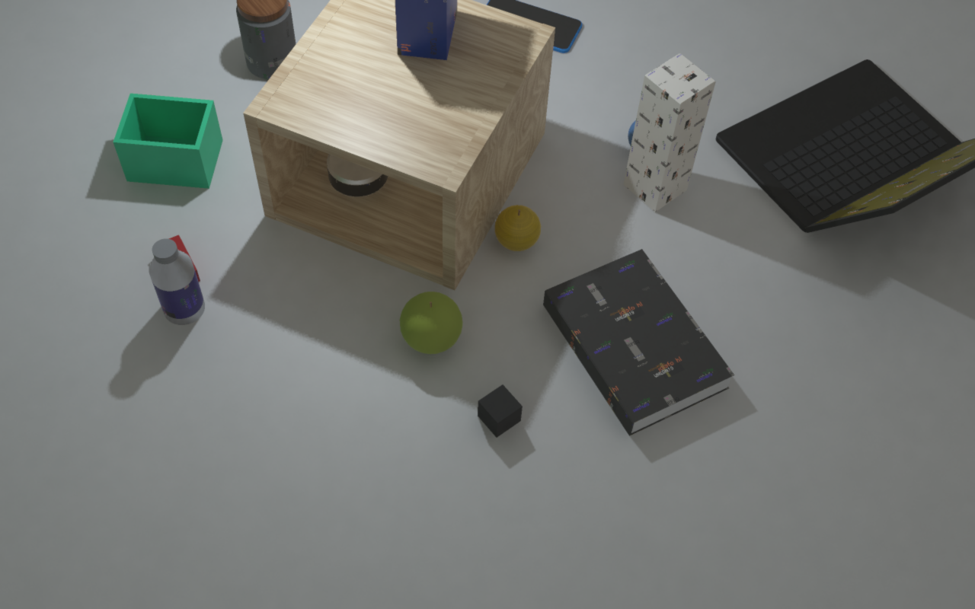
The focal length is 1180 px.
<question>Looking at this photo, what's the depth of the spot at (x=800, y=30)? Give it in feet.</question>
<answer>around 6.2 ft</answer>
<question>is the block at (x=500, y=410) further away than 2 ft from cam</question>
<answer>yes</answer>
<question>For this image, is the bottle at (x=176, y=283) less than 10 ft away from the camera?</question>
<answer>yes</answer>
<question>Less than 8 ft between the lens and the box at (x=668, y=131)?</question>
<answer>yes</answer>
